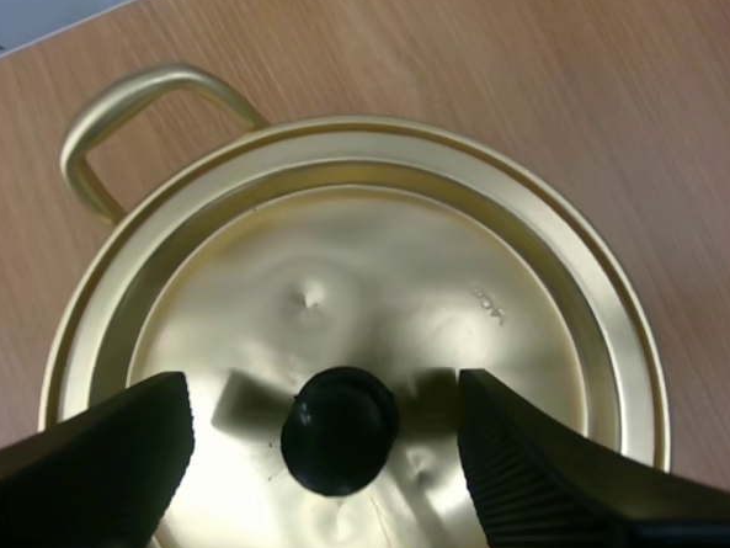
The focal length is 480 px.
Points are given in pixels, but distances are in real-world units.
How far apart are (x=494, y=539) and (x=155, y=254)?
113 mm

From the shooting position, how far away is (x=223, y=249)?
14.3 cm

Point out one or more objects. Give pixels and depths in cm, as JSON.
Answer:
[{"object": "black knob", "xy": [341, 426], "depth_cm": 11.4}]

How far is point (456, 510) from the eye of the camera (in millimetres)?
134

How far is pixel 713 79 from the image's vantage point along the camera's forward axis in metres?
0.204

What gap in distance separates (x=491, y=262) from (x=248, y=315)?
0.073 m

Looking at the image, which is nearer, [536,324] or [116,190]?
[536,324]

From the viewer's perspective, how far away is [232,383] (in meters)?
0.140

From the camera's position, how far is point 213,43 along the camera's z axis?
0.217 meters

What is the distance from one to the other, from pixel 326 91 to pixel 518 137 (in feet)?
0.286

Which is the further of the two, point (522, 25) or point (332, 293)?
point (522, 25)

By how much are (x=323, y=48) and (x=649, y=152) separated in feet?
0.495

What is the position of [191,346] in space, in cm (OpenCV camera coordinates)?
(-5.1, 2.1, 14.2)

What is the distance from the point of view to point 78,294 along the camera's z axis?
0.443 feet

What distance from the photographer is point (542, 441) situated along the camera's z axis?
8.0cm

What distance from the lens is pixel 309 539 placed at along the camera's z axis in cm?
13.6

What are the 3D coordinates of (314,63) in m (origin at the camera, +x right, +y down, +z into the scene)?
(-0.023, -0.095, 0.214)
